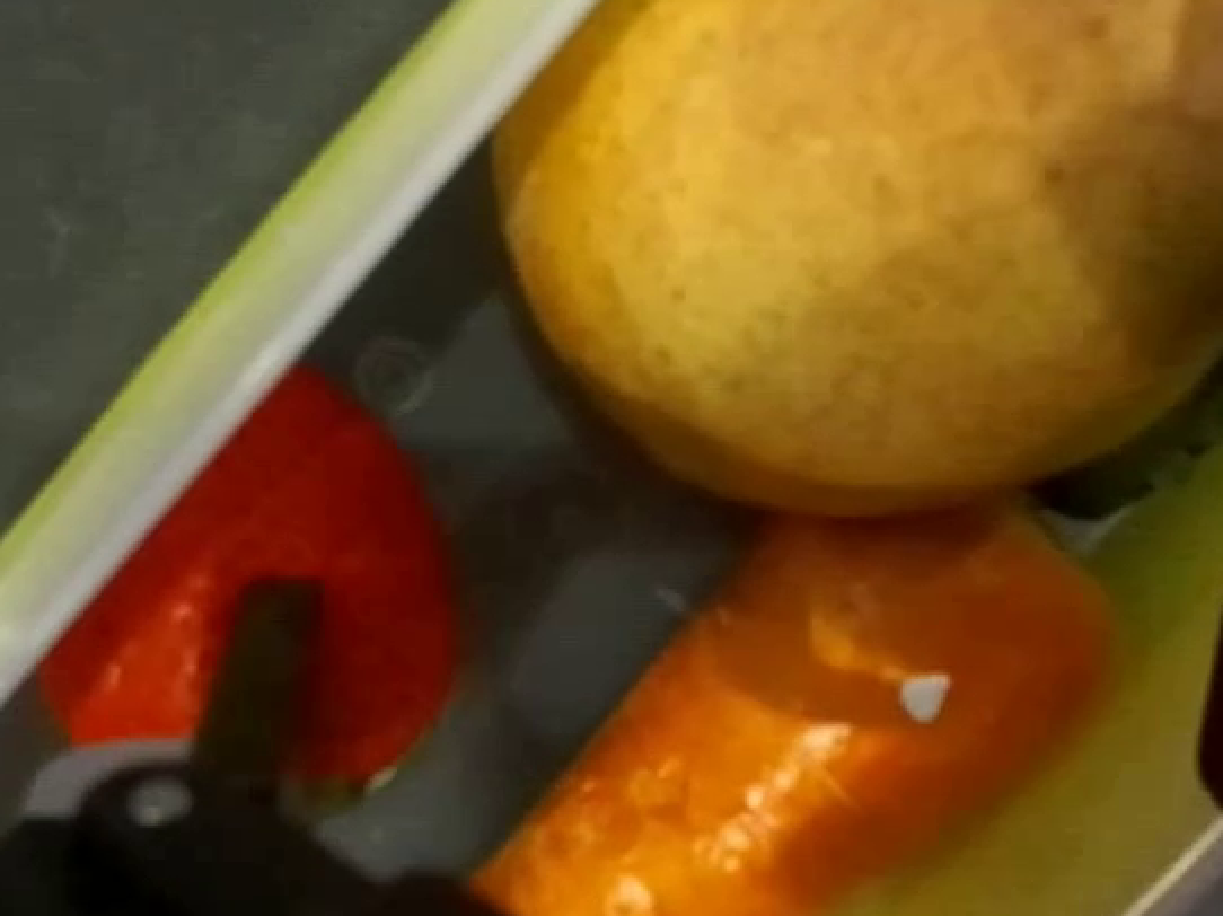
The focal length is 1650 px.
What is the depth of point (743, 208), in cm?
13.7
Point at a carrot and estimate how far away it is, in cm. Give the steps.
Location: (876, 677)
Edge pixels: (675, 639), (925, 846)
Size in pixels = √((925 − 675)² + (846 − 639)²) = 325 px
Real size ≈ 3.4 cm
Distance from the camera = focal length × real size / size in pixels = 1650 × 3.4 / 325 = 17.3 cm
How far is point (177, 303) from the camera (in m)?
0.193
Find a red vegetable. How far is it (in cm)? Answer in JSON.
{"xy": [303, 508], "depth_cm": 17.2}
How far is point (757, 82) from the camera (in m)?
0.136
